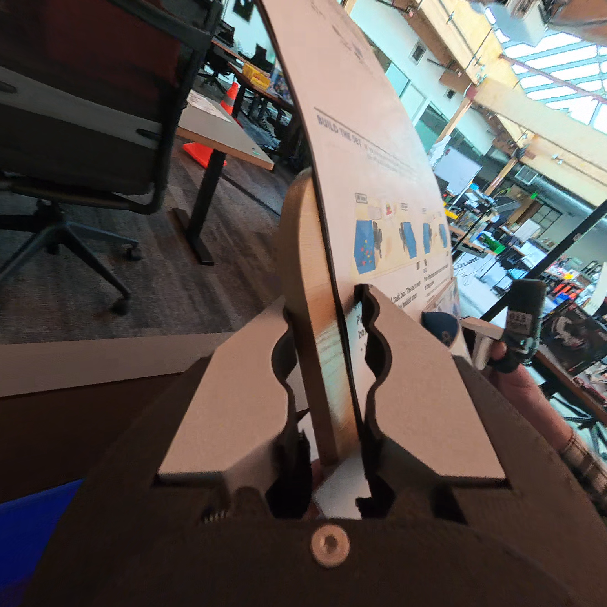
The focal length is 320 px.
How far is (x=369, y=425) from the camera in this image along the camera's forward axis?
0.07 m

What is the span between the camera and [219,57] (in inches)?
187.87

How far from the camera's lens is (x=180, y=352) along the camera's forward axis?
0.43m

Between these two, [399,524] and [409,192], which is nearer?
[399,524]

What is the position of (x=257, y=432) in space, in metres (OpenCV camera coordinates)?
(-0.010, 0.029, 0.070)

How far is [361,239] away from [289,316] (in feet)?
0.20

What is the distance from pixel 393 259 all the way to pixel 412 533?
15.5cm

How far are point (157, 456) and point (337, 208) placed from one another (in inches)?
4.21

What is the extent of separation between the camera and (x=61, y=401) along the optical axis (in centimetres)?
32.3

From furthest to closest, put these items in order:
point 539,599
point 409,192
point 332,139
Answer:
point 409,192
point 332,139
point 539,599

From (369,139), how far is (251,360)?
0.15 meters

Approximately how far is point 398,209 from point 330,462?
15.5 cm

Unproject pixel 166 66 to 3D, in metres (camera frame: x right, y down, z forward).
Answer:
(-0.358, -0.631, 0.938)

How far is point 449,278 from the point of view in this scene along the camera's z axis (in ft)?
1.03

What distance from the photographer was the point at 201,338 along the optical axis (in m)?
0.47

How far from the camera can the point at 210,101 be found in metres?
1.89

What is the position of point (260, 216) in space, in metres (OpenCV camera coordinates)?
(-0.350, -0.747, 2.866)

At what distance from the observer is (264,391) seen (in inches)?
3.23

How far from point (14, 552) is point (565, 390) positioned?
2010mm

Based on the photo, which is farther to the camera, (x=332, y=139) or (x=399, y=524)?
(x=332, y=139)

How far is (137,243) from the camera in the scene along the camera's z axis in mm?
1612

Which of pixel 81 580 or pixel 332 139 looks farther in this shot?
pixel 332 139

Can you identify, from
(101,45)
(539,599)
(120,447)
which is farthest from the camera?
(101,45)
